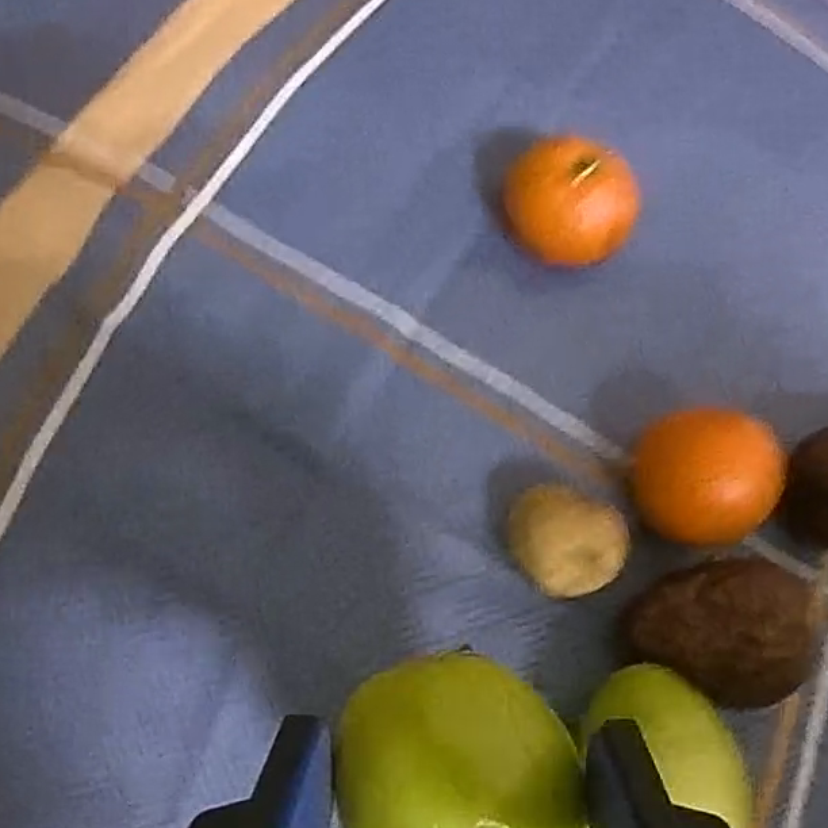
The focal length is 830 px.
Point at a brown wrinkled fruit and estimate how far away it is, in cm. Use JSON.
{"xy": [732, 627], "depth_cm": 17.3}
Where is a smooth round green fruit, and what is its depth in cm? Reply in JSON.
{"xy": [453, 773], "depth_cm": 11.1}
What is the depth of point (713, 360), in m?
0.220
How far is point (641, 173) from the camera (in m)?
0.233
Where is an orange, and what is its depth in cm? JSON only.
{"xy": [709, 474], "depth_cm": 17.8}
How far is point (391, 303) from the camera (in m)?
0.197
